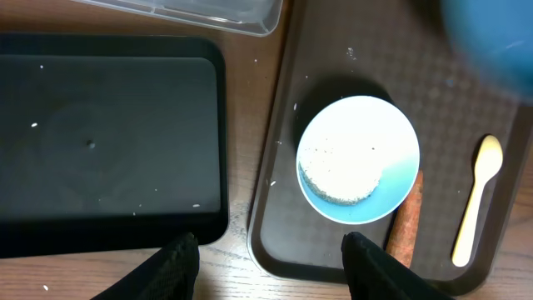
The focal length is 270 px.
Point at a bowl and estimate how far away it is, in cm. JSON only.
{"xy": [360, 133], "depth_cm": 28.5}
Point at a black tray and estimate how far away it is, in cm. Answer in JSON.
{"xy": [113, 177], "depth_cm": 26.9}
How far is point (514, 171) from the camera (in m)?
0.320
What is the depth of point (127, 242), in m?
0.276
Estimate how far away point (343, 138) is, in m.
0.284
